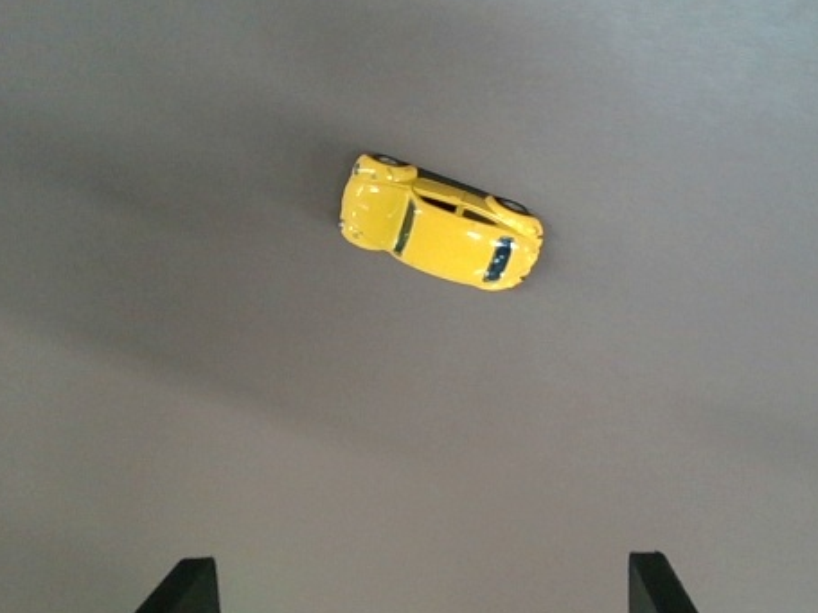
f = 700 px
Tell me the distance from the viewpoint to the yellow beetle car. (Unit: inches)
Approx. 13.3 inches.
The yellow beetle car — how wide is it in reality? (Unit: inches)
Approx. 1.9 inches.
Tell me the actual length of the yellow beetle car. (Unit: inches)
Approx. 4.0 inches.
